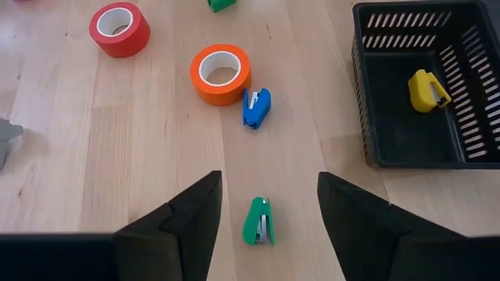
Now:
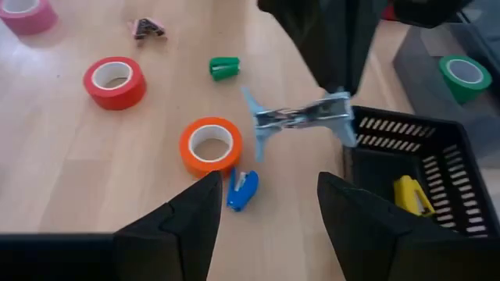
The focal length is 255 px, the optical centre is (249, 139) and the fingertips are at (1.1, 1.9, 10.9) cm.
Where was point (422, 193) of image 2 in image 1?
[438, 84]
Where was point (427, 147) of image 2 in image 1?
[443, 36]
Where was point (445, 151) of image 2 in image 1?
[464, 36]
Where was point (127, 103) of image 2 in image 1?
[134, 49]
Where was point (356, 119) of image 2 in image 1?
[363, 19]
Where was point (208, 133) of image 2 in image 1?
[215, 59]
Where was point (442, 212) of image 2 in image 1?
[460, 99]
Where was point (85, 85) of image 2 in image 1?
[92, 35]
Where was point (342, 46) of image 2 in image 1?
out of view
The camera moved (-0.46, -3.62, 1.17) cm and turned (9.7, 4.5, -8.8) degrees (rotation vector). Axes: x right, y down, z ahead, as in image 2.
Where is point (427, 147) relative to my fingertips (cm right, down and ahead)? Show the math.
Match in image 1: (443, 36)
Lens distortion: small
Corrected for the turn = (443, 36) rotated by (-9.7, -4.5, 8.8) degrees = (415, 113)
Disparity in y = 113 − 147 = -34 px
Pixels from centre = 113 − 139 = -26 px
Depth = (focal length × move down − pixels from centre × move ahead) / disparity = (255 × (-3.62) − (-26) × 1.17) / (-34) = (-923.1 − (-30.42)) / (-34) = -892.68 / (-34) = 26.3 cm
Right of the camera ≈ 18.7 cm
Down from the camera ≈ 0.8 cm
Offset = (right, down, depth) − fingertips = (18.7, 0.8, 26.3) − (1.1, 1.9, 10.9) = (17.6, -1.1, 15.4) cm
Would the fingertips close on that exact spot? no
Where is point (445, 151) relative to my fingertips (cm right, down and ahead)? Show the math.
Match in image 1: (464, 36)
Lens distortion: small
Corrected for the turn = (464, 36) rotated by (-9.7, -4.5, 8.8) degrees = (433, 116)
Disparity in y = 116 − 151 = -35 px
Pixels from centre = 116 − 139 = -23 px
Depth = (focal length × move down − pixels from centre × move ahead) / disparity = (255 × (-3.62) − (-23) × 1.17) / (-35) = (-923.1 − (-26.91)) / (-35) = -896.19 / (-35) = 25.6 cm
Right of the camera ≈ 20.0 cm
Down from the camera ≈ 1.2 cm
Offset = (right, down, depth) − fingertips = (20.0, 1.2, 25.6) − (1.1, 1.9, 10.9) = (18.9, -0.7, 14.7) cm
Would the fingertips close on that exact spot? no
